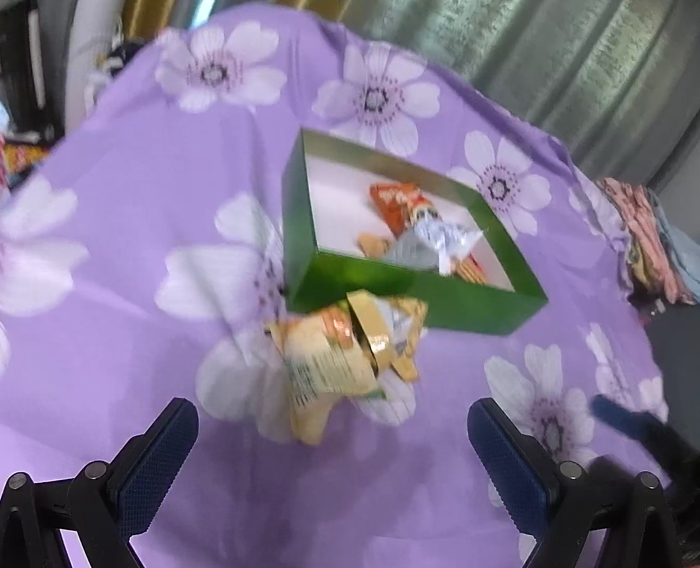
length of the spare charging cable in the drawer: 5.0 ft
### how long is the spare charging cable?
the spare charging cable is 5.0 ft long.

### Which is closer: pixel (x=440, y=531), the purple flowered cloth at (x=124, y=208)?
Pixel (x=440, y=531).

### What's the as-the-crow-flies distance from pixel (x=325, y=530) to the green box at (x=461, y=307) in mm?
214 mm.

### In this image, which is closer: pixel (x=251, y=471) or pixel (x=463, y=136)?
Pixel (x=251, y=471).

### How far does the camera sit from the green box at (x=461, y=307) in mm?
284 mm.

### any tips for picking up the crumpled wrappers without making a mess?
pinch them gently and lift slowly, in case there are crumbs or bits left inside.

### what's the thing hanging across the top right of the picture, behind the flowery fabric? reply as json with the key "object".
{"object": "curtain"}

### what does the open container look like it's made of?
it looks like it's made of cardboard.

